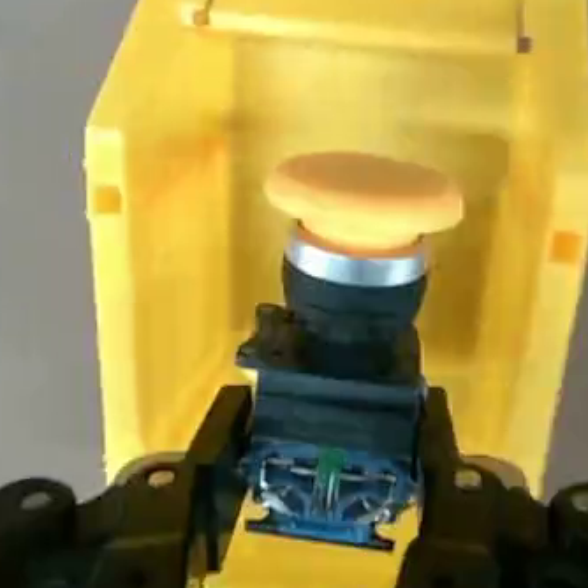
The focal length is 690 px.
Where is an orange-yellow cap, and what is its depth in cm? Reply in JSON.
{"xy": [360, 201], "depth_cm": 12.0}
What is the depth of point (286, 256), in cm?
12.9
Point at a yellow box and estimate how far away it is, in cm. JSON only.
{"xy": [157, 226], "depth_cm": 17.1}
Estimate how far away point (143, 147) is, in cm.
15.7
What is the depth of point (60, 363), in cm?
25.8
